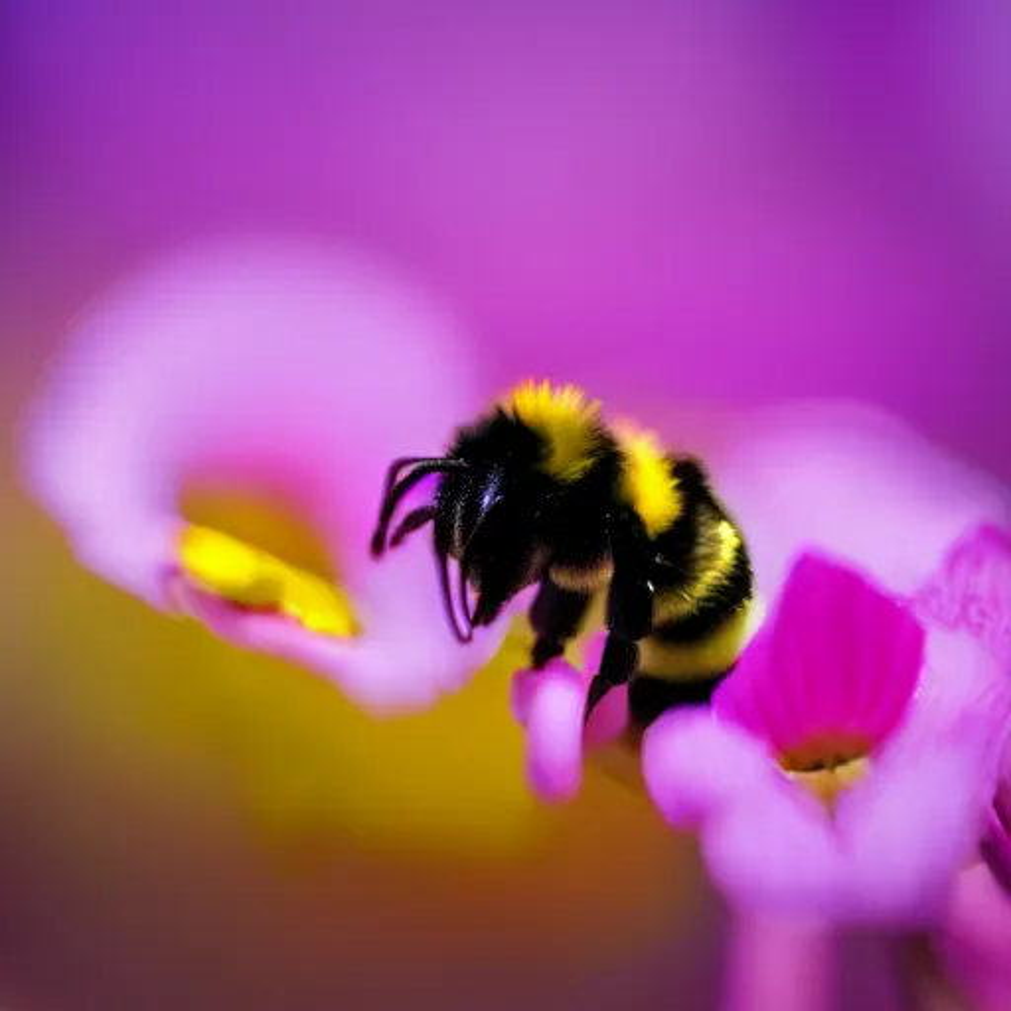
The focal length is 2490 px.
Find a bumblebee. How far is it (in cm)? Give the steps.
Location: (585, 544)
Edge pixels: (411, 457), (743, 642)
Apparent size = sqrt((743 - 411)^2 + (642 - 457)^2) = 380 px
True size: about 1.5 cm
Depth = focal length * true size / apparent size = 2490 * 1.5 / 380 = 9.8 cm
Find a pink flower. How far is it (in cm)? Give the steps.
Location: (257, 439)
Edge pixels: (127, 289), (447, 688)
Apparent size = sqrt((447 - 127)^2 + (688 - 289)^2) = 511 px
True size: about 2.7 cm
Depth = focal length * true size / apparent size = 2490 * 2.7 / 511 = 13.2 cm
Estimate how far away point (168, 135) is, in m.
0.135
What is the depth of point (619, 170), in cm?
13.7
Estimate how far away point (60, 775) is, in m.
0.121
